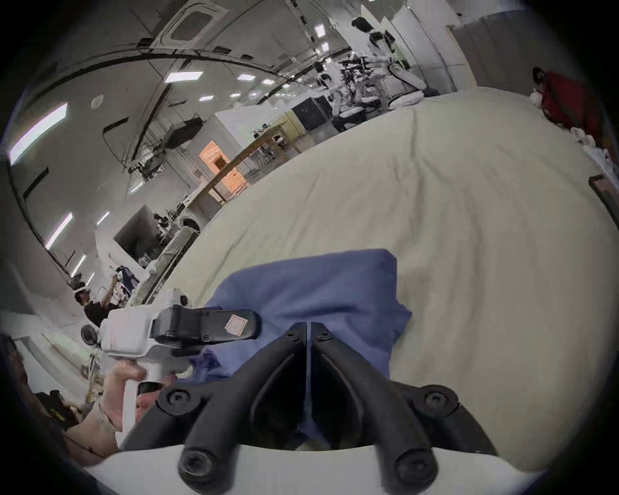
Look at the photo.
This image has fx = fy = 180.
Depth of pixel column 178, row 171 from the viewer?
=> 241.1 inches
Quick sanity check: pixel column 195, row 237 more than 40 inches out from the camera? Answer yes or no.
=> Yes
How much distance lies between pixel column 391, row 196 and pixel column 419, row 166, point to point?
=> 3.5 inches
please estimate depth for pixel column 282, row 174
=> 31.8 inches
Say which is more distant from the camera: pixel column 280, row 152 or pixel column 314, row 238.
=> Pixel column 280, row 152
